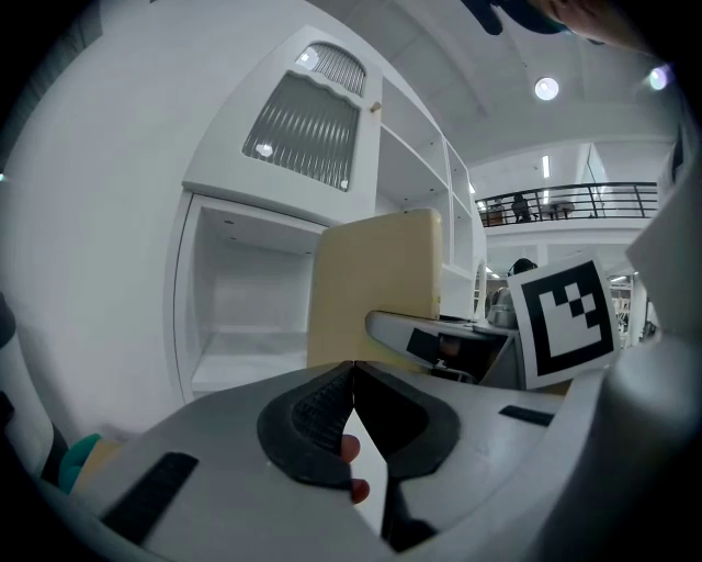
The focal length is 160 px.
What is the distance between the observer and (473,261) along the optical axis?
0.706 metres

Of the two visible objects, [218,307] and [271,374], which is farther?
[218,307]

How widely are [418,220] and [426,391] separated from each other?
14.2 cm

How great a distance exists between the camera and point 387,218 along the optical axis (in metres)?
0.167

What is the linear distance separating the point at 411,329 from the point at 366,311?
2.33 inches

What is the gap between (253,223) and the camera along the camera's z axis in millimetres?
218

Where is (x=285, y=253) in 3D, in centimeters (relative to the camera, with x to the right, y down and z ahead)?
(-18.3, -7.6, 42.9)

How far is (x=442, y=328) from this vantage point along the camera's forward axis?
103 millimetres

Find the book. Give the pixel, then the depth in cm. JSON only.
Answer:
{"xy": [378, 285], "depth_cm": 16.5}

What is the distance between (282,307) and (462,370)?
0.428m

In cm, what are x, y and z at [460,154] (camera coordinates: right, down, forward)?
(279.0, -330.3, 322.8)

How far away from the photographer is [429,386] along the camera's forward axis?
0.068m

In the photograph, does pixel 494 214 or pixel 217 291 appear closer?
pixel 217 291

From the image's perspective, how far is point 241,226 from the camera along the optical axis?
232 millimetres

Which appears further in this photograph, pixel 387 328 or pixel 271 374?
pixel 271 374

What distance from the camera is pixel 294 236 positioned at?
0.278m

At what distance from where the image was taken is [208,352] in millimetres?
227

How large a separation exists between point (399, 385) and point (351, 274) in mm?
131
